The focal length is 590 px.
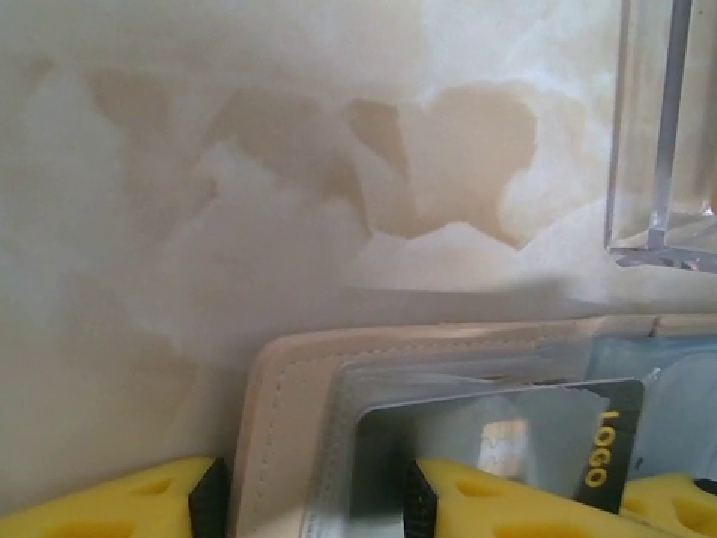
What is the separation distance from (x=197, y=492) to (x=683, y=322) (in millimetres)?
124

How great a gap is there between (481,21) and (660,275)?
0.080 m

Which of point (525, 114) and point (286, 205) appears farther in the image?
point (525, 114)

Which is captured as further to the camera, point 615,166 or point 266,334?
point 615,166

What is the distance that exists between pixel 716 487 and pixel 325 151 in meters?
0.117

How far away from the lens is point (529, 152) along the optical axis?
110mm

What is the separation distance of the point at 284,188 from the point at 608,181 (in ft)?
0.237

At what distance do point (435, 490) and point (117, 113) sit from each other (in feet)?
0.207

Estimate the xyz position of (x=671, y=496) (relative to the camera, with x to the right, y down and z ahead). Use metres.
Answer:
(0.066, 0.048, 0.129)

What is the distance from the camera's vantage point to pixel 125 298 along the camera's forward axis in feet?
0.250

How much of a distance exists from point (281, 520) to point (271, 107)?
0.062 meters

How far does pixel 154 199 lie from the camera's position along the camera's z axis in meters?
0.075

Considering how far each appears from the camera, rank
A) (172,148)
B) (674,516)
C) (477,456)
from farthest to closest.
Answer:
(674,516) > (477,456) > (172,148)

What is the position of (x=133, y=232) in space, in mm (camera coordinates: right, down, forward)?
(-29, -5, 75)

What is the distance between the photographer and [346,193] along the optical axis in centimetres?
9.1

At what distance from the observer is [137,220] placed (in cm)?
7.5

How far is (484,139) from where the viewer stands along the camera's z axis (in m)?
0.103

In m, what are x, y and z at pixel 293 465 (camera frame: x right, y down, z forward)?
(-0.010, 0.030, 0.090)

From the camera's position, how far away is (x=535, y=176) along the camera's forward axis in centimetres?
11.2

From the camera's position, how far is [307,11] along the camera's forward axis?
80 mm

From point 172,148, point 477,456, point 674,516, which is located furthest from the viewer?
point 674,516

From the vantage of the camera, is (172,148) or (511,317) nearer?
(172,148)

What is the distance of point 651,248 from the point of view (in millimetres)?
137
